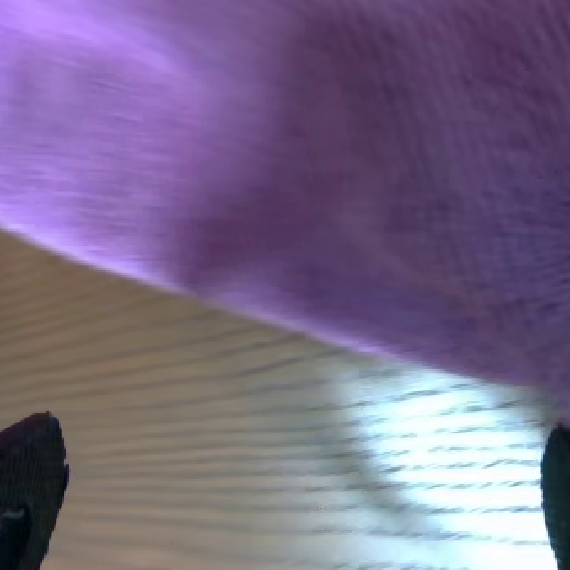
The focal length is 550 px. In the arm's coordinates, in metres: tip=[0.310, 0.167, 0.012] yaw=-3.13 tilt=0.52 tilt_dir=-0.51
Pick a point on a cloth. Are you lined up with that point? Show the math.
Cloth: at (483, 166)
Going straight down, the gripper lands at: (352, 409)
Error right in the image ≈ 0.024 m
Error up in the image ≈ 0.052 m
Image right, in the arm's axes = (cos(yaw), sin(yaw)) = (cos(-3.13), sin(-3.13)) = (-1.000, -0.012)
Image up, in the arm's axes = (-sin(yaw), cos(yaw)) = (0.012, -1.000)
Move = error right × image right + error up × image up = 0.024 × (-1.000, -0.012) + 0.052 × (0.012, -1.000) = (-0.023, -0.052) m
Target = tip + move = (0.310, 0.167) + (-0.023, -0.052) = (0.287, 0.115) m
Distance to move = √((-0.023)² + (-0.052)²) = 0.057 m
Lined up (within 0.02 m)? 0.057 ≥ 0.02, so no
